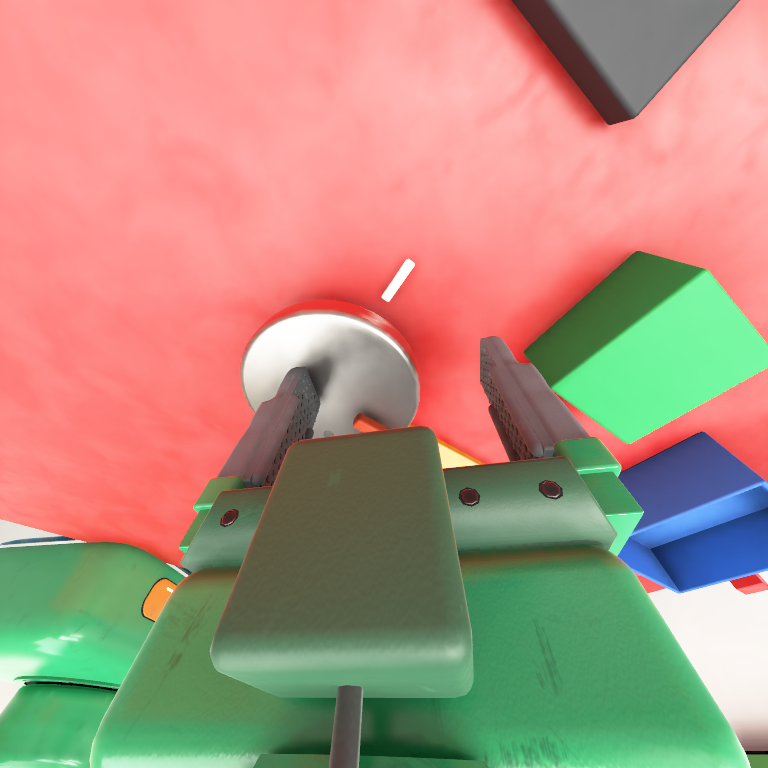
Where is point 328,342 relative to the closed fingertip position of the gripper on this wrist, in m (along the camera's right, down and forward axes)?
(-0.035, -0.016, -0.011)

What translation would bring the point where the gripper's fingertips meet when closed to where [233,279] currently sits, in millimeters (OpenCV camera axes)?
(-100, -60, 17)

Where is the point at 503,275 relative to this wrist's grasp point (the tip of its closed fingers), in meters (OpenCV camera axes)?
(0.066, -0.059, 0.009)

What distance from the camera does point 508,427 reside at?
0.377 ft

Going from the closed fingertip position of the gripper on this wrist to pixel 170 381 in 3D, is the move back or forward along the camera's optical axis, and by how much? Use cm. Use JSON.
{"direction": "forward", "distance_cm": 6.6}

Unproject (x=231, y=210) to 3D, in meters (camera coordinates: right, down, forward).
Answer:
(-0.084, -0.095, 0.153)

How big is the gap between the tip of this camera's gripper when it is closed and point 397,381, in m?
0.006

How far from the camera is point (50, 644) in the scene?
1.032 ft

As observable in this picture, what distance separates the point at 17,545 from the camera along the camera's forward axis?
1.367 feet

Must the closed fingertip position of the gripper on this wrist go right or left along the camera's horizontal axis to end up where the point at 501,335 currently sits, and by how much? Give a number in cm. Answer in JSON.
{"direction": "right", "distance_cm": 7.5}

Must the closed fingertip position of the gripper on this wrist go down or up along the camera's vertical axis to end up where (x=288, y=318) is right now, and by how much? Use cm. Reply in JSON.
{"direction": "up", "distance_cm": 2.7}

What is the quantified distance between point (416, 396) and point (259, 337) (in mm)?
93

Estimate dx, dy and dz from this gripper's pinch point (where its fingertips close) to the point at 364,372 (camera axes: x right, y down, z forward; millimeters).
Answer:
(-16, -1, 0)

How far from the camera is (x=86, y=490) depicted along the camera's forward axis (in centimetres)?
32.1

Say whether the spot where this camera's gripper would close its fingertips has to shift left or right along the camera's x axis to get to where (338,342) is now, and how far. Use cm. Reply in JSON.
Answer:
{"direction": "left", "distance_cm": 2.9}

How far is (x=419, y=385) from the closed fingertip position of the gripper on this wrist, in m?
0.018

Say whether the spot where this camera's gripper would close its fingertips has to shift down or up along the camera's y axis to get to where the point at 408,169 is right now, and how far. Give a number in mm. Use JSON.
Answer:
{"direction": "up", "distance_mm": 102}

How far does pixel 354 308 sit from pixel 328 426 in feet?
0.261

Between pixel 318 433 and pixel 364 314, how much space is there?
0.088m

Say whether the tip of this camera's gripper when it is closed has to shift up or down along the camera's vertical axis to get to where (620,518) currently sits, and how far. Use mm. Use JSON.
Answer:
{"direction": "down", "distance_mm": 38}
